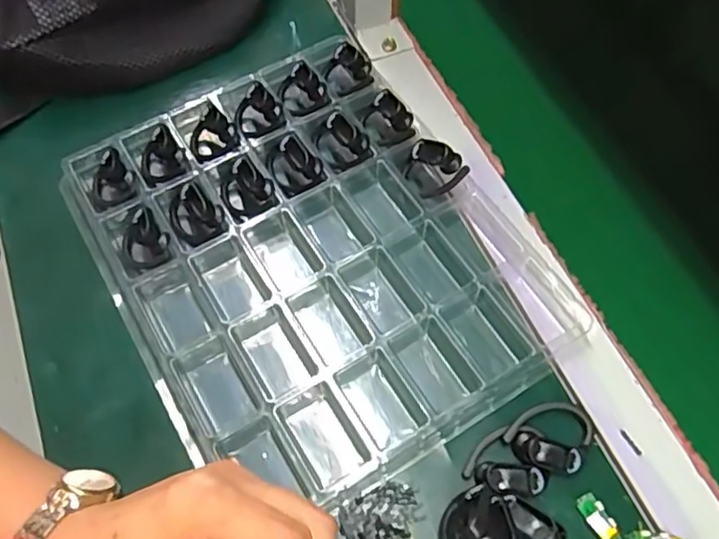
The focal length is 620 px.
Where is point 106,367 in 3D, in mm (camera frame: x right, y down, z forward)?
(-158, 61, 385)

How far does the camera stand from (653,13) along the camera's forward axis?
708 mm

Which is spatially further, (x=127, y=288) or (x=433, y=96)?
(x=433, y=96)

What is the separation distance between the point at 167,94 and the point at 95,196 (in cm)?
11.3

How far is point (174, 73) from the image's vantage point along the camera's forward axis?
1.640ft

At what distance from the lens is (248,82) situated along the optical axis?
0.458 m

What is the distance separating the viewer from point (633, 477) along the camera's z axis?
0.346 metres

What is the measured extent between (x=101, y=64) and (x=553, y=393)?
407 millimetres

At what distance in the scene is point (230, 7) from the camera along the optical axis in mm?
504

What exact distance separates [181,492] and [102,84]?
0.380 m

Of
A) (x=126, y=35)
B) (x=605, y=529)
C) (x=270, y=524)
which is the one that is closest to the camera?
(x=270, y=524)

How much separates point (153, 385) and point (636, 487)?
11.31 inches

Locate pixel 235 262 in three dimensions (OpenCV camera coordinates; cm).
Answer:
(-8.3, -0.5, 41.1)

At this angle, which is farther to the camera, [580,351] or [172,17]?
[172,17]

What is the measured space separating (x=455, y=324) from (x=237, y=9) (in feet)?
1.046

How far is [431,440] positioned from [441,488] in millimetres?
27

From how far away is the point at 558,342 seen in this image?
14.17 inches

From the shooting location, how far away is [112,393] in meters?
0.379

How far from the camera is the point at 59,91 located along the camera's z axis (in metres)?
0.498

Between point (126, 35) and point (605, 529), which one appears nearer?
point (605, 529)

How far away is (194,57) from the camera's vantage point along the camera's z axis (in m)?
0.505

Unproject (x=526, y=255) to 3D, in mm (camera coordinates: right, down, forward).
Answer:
(105, -9, 386)

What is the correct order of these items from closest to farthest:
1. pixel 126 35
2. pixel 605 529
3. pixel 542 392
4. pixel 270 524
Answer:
1. pixel 270 524
2. pixel 605 529
3. pixel 542 392
4. pixel 126 35
